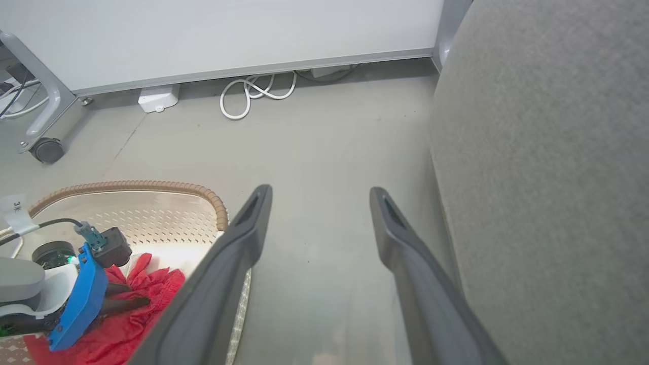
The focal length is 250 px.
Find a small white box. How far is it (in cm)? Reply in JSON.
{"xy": [158, 98], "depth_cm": 64.0}
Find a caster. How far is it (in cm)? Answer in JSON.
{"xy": [46, 150], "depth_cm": 57.1}
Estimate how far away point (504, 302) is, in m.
0.15
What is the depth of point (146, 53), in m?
0.55
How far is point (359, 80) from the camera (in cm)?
62.2
